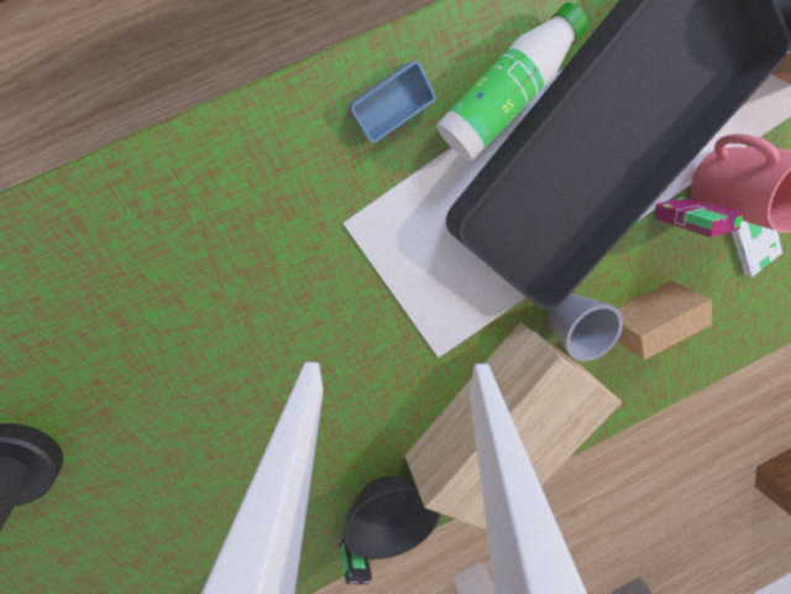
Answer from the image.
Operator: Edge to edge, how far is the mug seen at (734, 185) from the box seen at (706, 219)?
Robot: Roughly 0.6cm
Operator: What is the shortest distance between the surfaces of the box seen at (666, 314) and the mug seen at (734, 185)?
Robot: Roughly 9.5cm
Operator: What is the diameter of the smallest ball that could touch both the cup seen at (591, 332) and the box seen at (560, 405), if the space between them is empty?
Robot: Roughly 0.6cm
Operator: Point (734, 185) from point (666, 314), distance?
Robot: Roughly 15.9cm
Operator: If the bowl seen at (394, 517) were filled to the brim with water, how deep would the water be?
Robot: Roughly 4.6cm
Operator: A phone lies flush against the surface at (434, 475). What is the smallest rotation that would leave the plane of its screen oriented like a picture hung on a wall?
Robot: Roughly 0°
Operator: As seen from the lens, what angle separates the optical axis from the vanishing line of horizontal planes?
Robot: Roughly 60°
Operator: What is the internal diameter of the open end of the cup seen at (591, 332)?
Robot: Roughly 6.4cm
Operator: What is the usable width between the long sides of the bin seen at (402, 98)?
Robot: Roughly 3.2cm
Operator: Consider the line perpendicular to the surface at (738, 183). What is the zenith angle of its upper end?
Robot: Roughly 88°
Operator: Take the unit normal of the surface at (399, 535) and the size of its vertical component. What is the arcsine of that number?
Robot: Roughly 30°
